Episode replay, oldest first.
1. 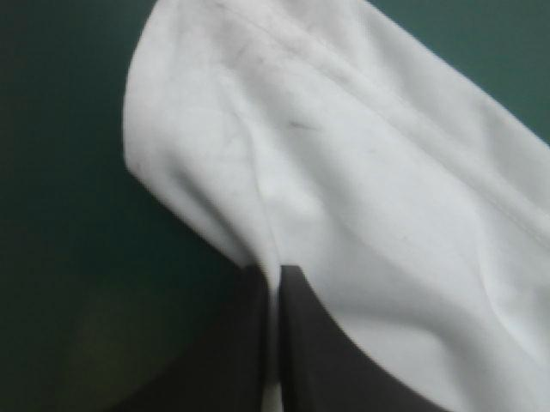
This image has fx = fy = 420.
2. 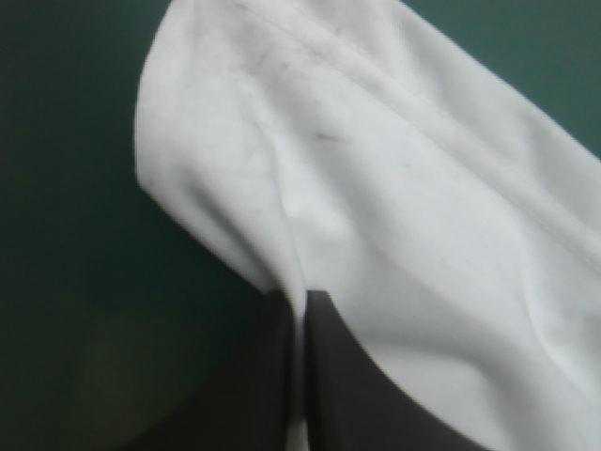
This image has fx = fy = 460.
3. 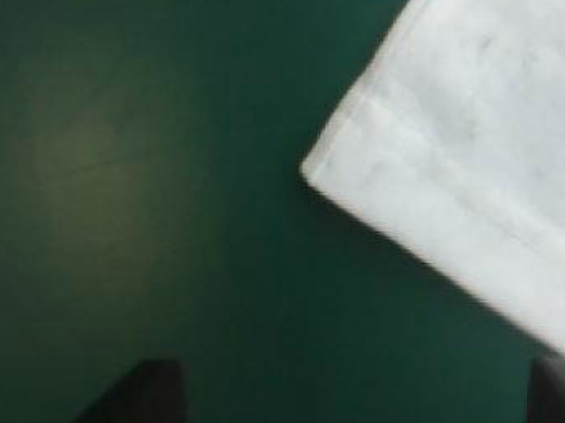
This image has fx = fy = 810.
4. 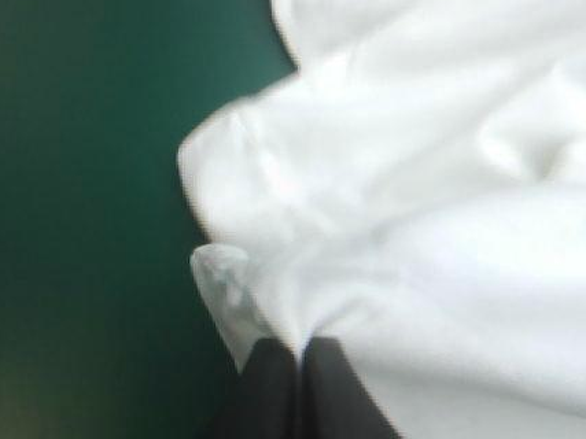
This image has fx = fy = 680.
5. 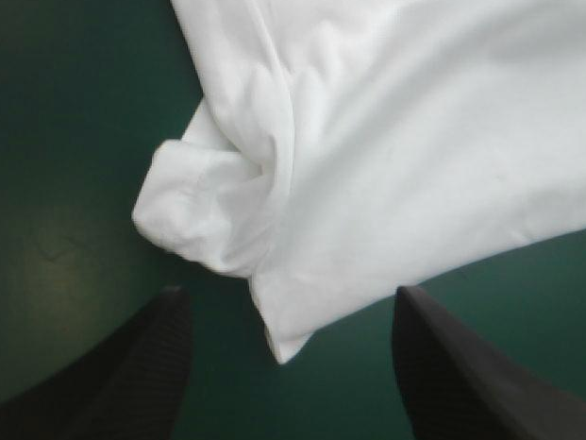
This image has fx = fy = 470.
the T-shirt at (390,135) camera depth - 25 centimeters
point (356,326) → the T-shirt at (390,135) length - 11 centimeters
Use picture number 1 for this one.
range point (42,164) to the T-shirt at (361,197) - 9 centimeters
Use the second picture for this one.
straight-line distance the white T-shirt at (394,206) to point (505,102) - 4 centimeters
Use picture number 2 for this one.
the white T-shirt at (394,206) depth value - 12 centimeters
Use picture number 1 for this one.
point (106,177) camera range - 12 centimeters
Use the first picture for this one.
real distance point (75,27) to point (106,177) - 4 centimeters
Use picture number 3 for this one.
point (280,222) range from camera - 18 centimeters
